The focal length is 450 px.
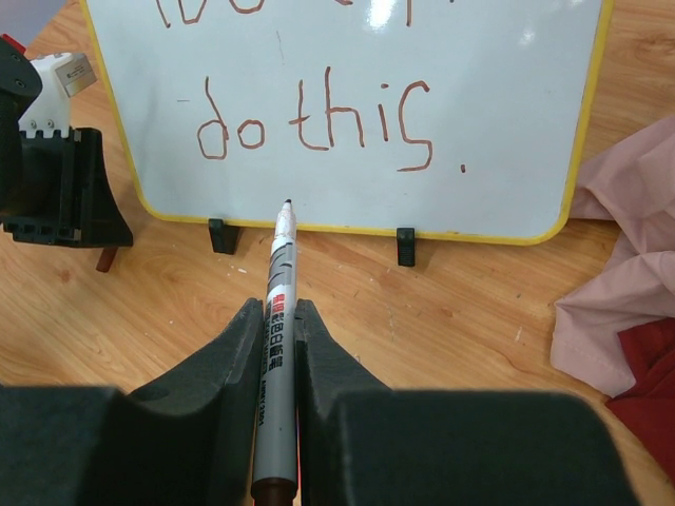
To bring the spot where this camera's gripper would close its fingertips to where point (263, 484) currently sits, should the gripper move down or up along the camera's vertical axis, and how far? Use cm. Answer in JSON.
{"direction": "down", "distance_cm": 2.7}

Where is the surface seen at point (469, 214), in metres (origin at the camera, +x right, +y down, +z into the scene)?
(0.092, -0.027, 0.327)

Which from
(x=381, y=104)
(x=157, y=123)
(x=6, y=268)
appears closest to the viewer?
(x=381, y=104)

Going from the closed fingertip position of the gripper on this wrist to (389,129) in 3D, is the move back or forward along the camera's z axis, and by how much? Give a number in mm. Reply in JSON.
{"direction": "forward", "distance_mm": 164}

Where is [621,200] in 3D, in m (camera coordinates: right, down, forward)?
(0.186, -0.034, 0.312)

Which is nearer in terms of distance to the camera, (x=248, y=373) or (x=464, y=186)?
(x=248, y=373)

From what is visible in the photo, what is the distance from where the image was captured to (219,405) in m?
0.066

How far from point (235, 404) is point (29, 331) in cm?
45.2

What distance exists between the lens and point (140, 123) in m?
0.360

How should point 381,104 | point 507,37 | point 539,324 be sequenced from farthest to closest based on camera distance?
point 539,324 > point 381,104 > point 507,37

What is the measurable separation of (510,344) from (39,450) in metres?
0.336

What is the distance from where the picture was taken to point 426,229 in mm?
342

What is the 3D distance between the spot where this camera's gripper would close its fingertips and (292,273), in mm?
13

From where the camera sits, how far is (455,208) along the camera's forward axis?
0.328 meters

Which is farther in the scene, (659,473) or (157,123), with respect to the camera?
(157,123)

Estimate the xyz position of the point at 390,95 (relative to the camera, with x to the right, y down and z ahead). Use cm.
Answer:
(3.4, -10.4, 30.0)

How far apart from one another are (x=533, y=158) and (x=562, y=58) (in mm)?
60

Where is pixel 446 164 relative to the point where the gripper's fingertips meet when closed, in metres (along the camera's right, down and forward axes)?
(0.092, -0.079, 0.166)

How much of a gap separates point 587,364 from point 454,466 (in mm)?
309

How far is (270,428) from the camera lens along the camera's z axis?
9.8 centimetres

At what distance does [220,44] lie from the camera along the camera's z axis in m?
0.310

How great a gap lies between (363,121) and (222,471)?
0.914ft

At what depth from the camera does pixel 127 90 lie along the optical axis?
0.347m

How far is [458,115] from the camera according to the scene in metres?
0.296

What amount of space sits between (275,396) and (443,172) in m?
0.246

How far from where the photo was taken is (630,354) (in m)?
0.295

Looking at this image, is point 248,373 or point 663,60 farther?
point 663,60
